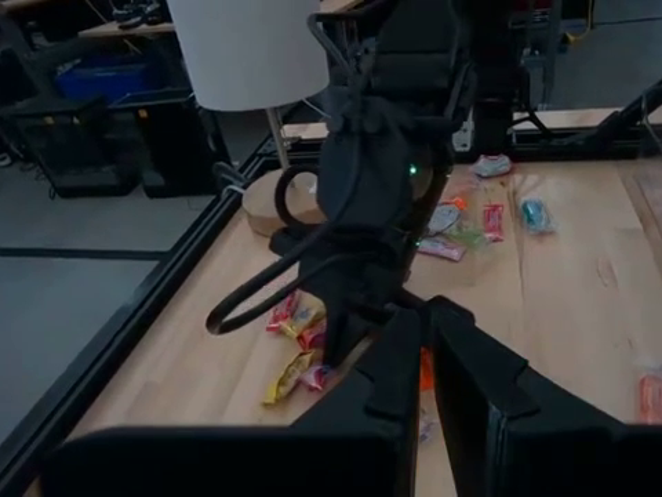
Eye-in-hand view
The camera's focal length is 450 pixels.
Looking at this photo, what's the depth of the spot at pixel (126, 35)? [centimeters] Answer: approx. 294.4 cm
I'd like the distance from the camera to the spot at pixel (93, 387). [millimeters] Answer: approx. 436 mm
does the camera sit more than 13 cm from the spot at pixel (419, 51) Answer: yes
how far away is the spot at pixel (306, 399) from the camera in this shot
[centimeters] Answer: approx. 38.5 cm
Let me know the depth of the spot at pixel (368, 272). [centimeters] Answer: approx. 30.4 cm
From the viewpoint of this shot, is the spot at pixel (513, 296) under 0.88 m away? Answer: yes
